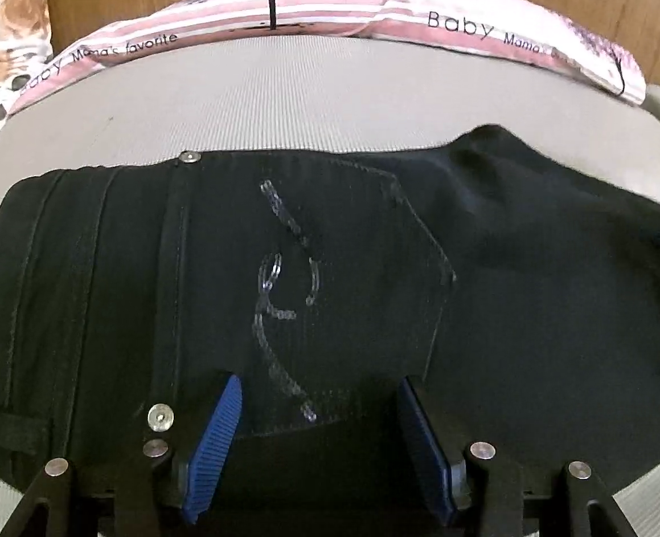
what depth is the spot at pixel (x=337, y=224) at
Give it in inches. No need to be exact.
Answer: roughly 6in
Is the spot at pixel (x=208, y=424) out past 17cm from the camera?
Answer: no
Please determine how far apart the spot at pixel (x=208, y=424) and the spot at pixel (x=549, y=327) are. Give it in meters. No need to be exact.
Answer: roughly 0.15m
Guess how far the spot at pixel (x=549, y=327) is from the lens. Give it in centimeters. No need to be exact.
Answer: roughly 14cm
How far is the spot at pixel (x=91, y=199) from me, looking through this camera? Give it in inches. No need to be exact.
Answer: roughly 5in
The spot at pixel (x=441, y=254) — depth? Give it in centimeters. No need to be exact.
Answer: roughly 15cm
